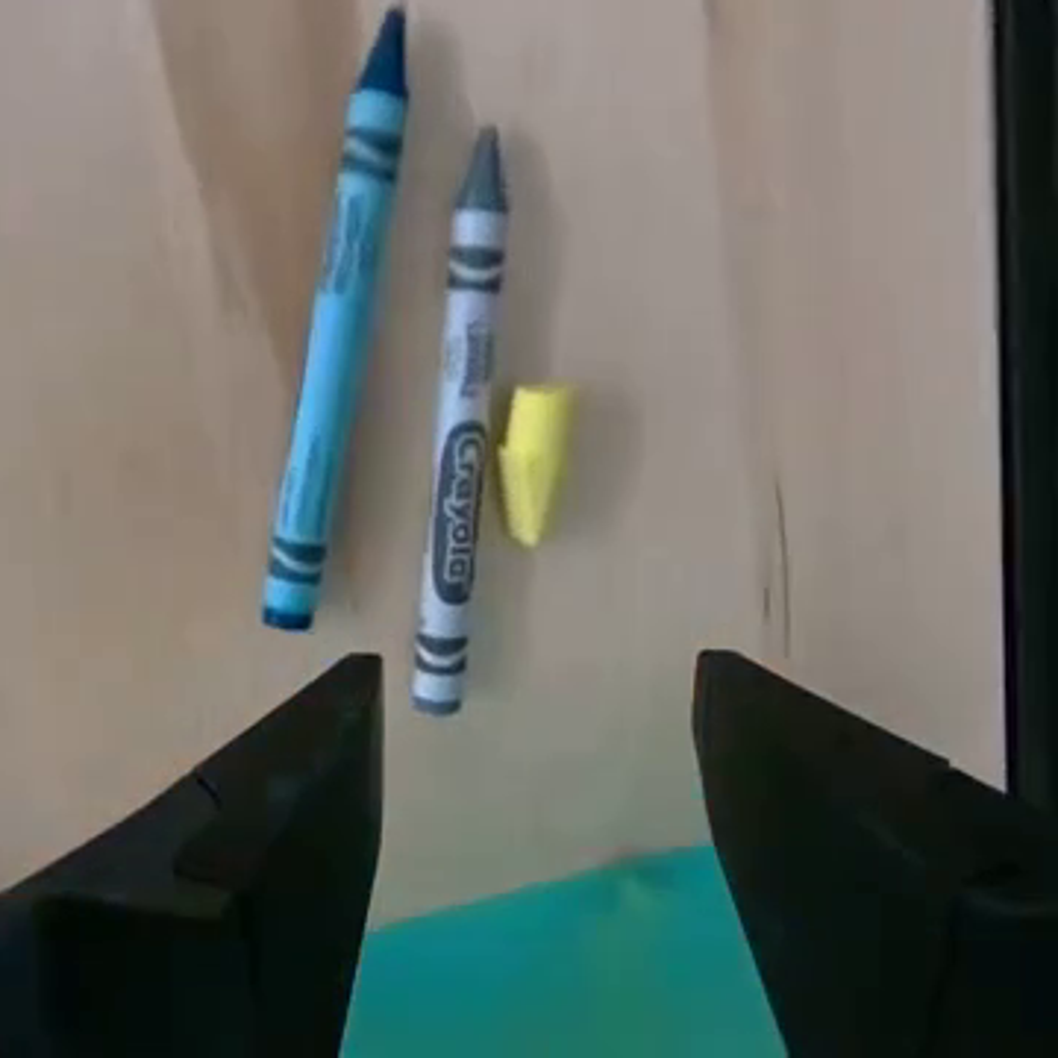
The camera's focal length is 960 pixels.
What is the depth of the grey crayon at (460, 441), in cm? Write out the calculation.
Real size ≈ 9.2 cm
Edge pixels: (437, 713), (487, 131)
Size in pixels = √((487 - 437)² + (713 - 131)²) = 584 px
Distance = focal length · real size / size in pixels = 960 · 9.2 / 584 = 15.1 cm
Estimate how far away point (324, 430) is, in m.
0.144
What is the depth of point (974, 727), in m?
0.190
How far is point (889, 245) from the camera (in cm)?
16.2
